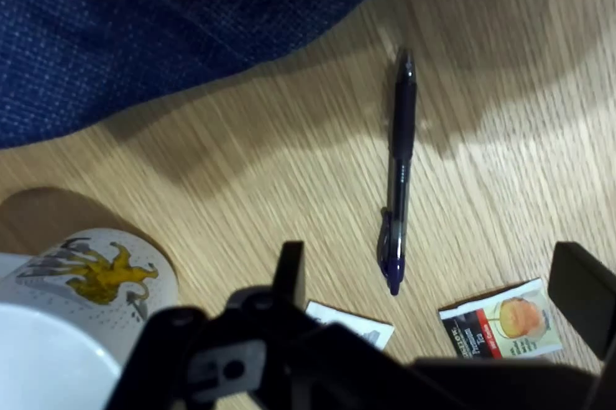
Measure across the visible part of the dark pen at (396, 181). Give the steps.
Physical size ≈ 13.3 cm
Edges: (388, 287), (406, 51)
Size in pixels = √((406 - 388)² + (287 - 51)²) = 237 px
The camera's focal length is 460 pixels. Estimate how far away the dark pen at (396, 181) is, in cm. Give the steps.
Distance from the camera = focal length × physical size / size in pixels = 460 × 13.3 / 237 = 25.8 cm
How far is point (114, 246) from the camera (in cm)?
24.5
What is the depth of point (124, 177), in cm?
25.5
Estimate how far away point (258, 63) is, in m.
0.216
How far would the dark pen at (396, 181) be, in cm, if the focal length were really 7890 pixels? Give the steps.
Distance from the camera = focal length × physical size / size in pixels = 7890 × 13.3 / 237 = 442.8 cm
